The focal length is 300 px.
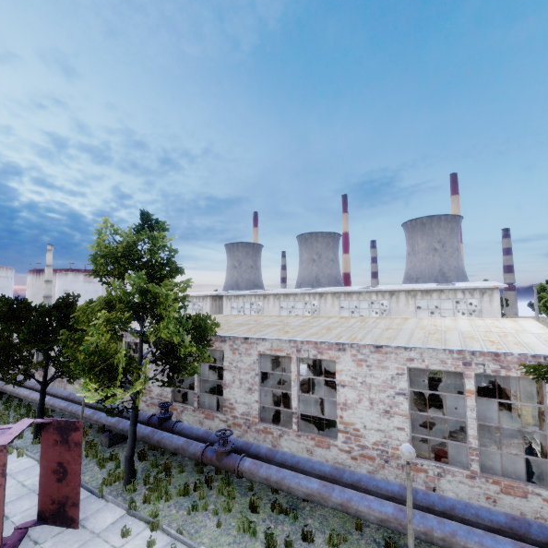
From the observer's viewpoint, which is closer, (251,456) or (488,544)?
(488,544)

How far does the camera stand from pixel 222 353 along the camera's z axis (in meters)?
29.9

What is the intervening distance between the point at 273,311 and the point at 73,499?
31.1 meters

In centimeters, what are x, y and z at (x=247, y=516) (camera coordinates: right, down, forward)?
(-82, 752, 886)

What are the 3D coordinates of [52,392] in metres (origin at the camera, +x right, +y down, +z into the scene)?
(-13.84, 7.47, 17.99)

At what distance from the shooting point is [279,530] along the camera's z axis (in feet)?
27.2

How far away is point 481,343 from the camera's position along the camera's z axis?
33.0 feet

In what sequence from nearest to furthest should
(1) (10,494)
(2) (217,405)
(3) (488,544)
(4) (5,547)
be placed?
(3) (488,544), (4) (5,547), (1) (10,494), (2) (217,405)

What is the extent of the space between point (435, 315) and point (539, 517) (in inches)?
1531

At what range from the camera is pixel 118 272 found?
10.9m

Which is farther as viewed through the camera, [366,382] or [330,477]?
[366,382]

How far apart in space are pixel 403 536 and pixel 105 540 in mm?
8329

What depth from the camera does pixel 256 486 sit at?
33.9 ft

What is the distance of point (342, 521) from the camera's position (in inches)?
340

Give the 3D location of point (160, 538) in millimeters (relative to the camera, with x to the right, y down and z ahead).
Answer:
(-3171, 7442, 7992)

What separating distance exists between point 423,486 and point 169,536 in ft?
27.0

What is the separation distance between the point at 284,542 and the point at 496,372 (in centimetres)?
798

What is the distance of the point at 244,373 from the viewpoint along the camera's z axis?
45.3 feet

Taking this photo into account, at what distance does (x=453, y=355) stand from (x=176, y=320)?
32.9 ft

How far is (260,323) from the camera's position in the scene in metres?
17.2

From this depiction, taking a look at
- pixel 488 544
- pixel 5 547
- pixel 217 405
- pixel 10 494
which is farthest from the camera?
pixel 217 405

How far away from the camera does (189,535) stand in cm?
810

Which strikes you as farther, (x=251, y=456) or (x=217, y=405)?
(x=217, y=405)
